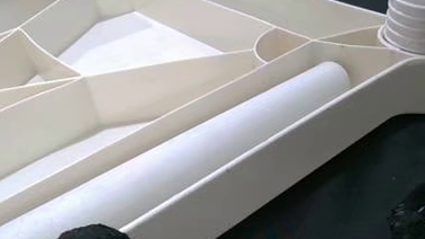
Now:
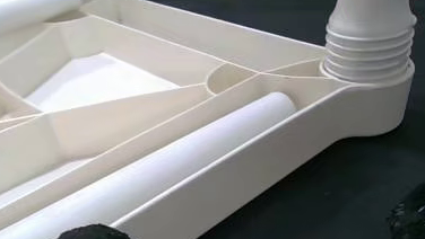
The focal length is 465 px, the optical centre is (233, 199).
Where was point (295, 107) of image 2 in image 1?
[350, 81]
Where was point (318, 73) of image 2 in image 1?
[377, 43]
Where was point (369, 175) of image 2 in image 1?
out of view
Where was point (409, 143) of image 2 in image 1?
out of view
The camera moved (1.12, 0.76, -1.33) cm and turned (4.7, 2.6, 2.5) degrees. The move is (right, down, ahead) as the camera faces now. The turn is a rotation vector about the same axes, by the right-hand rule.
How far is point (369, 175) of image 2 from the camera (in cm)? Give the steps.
Same point in image 1: out of view, so can't triangulate
Depth by eye: about 23.1 cm
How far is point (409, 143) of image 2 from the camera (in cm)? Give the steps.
Same point in image 1: out of view, so can't triangulate
Depth by eye: about 24.7 cm
